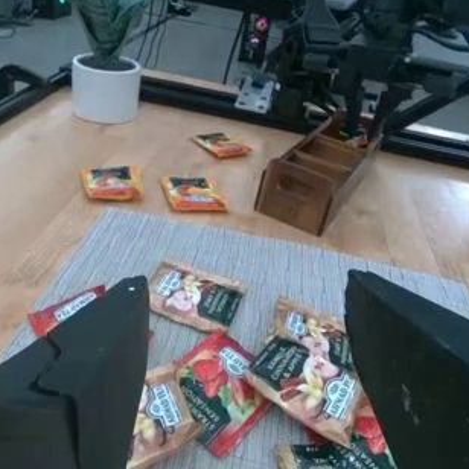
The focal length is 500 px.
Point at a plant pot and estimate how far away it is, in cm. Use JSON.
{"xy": [104, 89], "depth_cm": 65.9}
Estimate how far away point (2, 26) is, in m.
4.13
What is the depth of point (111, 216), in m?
0.48
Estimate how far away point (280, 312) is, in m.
0.37
